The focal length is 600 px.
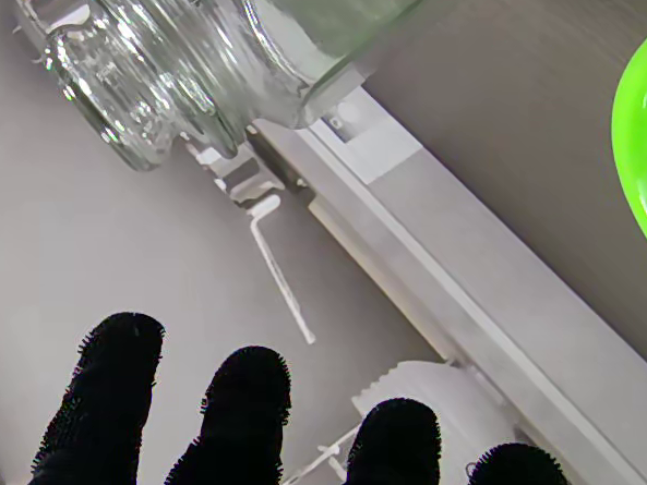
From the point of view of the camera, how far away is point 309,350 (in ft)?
1.51

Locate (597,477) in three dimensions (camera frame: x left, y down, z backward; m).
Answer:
(-0.176, 0.158, -0.450)

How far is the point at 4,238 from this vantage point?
1.560 feet

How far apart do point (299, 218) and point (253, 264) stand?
0.177ft

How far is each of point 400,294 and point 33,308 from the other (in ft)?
0.97

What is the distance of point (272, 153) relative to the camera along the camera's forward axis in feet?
1.70

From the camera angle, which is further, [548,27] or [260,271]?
[260,271]

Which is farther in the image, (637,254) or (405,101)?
(405,101)

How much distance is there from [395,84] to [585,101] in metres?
0.19

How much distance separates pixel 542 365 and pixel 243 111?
0.35m

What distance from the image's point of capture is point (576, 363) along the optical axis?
18.80 inches

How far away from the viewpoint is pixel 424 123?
497 mm

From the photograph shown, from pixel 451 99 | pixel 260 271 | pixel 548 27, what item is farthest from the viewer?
pixel 260 271

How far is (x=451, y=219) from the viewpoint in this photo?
51.1 cm

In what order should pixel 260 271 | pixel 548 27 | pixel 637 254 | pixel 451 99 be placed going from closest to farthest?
pixel 548 27 → pixel 637 254 → pixel 451 99 → pixel 260 271

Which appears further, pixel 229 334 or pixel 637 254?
pixel 229 334

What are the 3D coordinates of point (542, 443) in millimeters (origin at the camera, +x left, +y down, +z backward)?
(-144, 139, -455)

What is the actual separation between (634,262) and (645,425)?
14.1 cm

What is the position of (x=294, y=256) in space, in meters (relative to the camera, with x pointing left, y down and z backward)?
(0.025, 0.012, -0.488)

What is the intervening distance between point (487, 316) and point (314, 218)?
5.75 inches

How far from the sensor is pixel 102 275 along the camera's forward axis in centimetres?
46.9

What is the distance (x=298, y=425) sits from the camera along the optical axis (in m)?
0.44

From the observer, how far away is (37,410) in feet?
1.40
